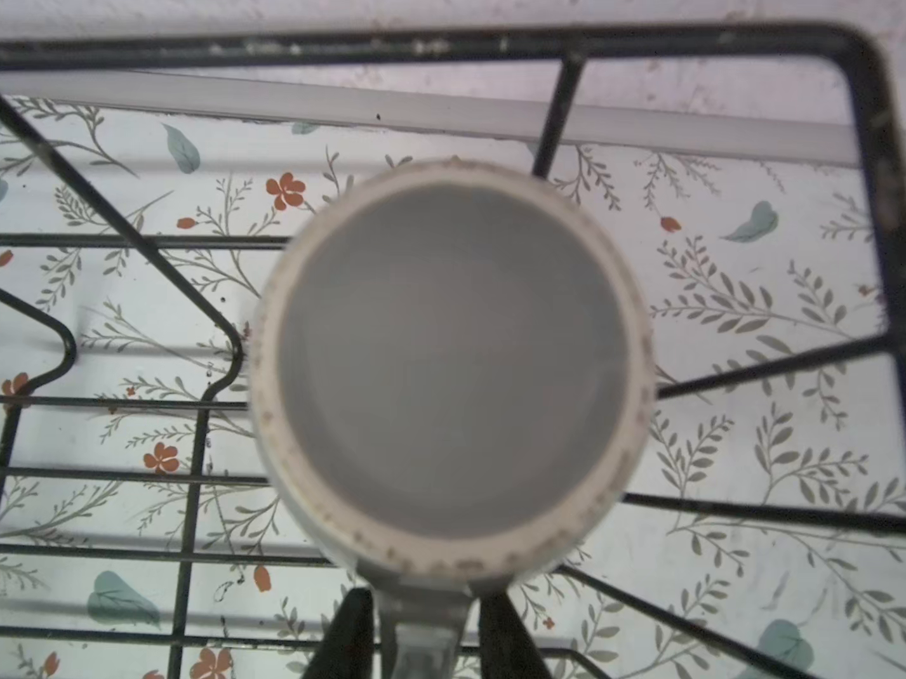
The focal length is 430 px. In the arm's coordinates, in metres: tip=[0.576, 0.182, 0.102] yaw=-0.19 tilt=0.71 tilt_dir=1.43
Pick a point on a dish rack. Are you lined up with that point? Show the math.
Dish rack: at (572, 46)
Where the gripper would land if lowered vertically: (436, 558)
Error right in the picture: about 0.026 m
Error up in the picture: about 0.094 m
Picture right, in the arm's axes = (cos(yaw), sin(yaw)) = (cos(-0.19), sin(-0.19)) = (0.982, -0.189)
Picture up, in the arm's axes = (-sin(yaw), cos(yaw)) = (0.189, 0.982)
Move = error right * picture right + error up * picture up = 0.026 * (0.982, -0.189) + 0.094 * (0.189, 0.982) = (0.043, 0.087) m
Target = tip + move = (0.576, 0.182) + (0.043, 0.087) = (0.619, 0.269) m
Distance to move = sqrt(0.043^2 + 0.087^2) = 0.097 m
Lined up (within 0.02 m)? 0.097 >= 0.02, so no
